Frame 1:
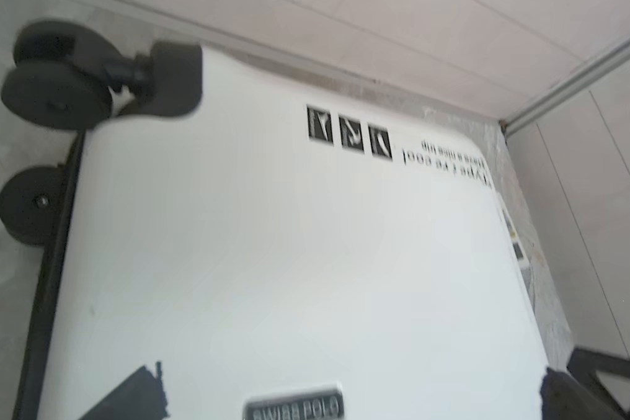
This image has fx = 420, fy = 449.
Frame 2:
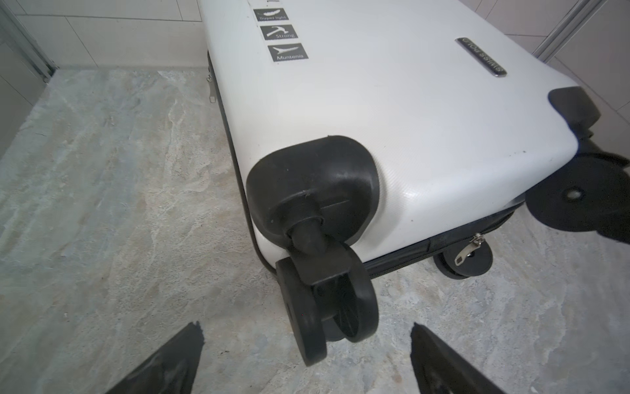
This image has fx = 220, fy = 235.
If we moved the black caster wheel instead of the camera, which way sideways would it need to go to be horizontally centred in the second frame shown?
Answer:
Left
